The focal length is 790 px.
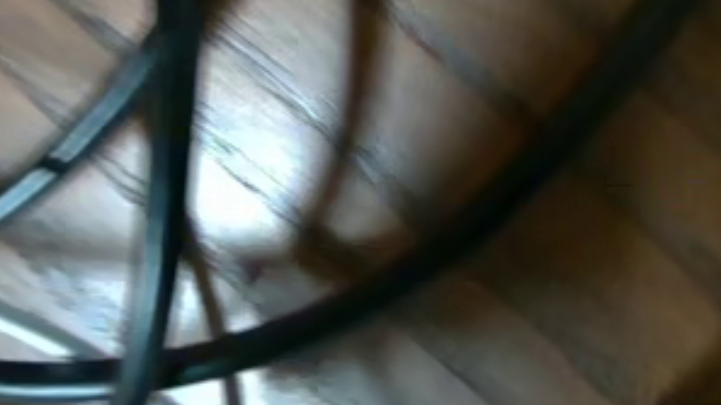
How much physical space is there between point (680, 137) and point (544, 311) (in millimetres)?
26

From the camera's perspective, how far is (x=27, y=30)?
10.2 centimetres

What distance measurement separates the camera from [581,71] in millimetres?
86

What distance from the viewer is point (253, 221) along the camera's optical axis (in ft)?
0.336

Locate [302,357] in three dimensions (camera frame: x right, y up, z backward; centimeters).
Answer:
(-0.8, -2.1, -10.7)

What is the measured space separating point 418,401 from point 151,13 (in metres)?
0.060

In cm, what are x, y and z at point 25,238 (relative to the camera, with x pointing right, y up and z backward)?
(-4.8, -0.5, -11.3)

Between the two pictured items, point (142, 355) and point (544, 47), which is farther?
point (142, 355)

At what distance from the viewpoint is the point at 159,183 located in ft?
0.334

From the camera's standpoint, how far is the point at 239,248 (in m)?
0.104

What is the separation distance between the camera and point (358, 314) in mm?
102

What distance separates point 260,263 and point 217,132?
1.8 centimetres

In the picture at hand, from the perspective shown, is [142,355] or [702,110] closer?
[702,110]

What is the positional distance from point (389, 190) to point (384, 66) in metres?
0.015

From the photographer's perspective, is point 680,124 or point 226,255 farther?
point 226,255

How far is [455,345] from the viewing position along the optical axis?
0.331 feet

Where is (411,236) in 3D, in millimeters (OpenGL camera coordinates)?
(6, -4, -97)

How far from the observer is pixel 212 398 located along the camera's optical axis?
0.374 feet

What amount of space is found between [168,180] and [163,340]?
0.079 feet

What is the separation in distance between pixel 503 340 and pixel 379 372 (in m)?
0.018

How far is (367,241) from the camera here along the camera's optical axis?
99 mm
